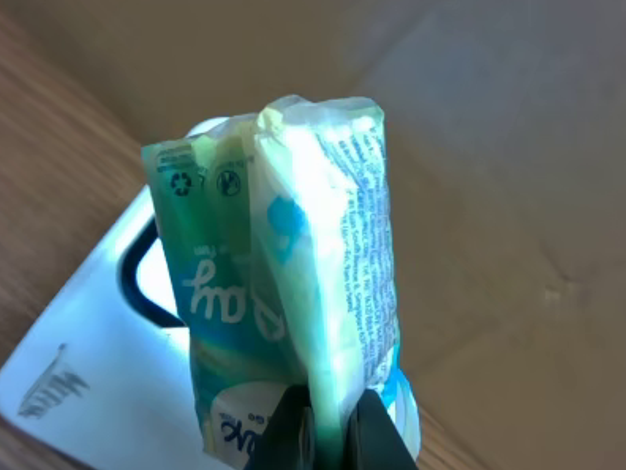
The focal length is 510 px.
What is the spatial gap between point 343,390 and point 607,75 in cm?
18.7

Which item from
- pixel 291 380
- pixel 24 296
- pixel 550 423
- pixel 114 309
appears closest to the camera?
pixel 291 380

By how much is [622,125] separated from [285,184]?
0.627 ft

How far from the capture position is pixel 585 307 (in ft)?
0.838

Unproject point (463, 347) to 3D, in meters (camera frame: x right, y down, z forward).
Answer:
(0.089, 0.066, 0.297)

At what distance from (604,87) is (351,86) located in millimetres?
111

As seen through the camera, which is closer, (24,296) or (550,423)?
(24,296)

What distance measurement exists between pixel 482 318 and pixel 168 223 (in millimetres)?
225

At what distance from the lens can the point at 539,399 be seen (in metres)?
0.295

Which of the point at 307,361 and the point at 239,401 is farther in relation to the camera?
the point at 239,401

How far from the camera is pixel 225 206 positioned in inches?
3.64

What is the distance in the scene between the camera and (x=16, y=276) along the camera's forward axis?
21.1 cm

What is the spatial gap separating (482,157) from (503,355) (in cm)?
12.0

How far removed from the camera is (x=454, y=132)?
238 millimetres

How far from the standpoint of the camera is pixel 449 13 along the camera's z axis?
0.214 m

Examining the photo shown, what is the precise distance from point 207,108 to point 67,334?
16.3cm

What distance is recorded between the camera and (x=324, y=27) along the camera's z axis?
23.8 centimetres

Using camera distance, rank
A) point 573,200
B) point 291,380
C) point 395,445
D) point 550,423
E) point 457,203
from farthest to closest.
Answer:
point 550,423, point 457,203, point 573,200, point 291,380, point 395,445

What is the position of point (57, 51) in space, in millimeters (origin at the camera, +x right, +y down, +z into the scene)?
(-142, -103, 291)

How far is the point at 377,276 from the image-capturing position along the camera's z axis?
92 mm

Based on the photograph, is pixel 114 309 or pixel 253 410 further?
pixel 114 309

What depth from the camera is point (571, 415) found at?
0.958ft

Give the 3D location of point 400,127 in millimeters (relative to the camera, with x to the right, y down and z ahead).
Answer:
(43, -52, 247)
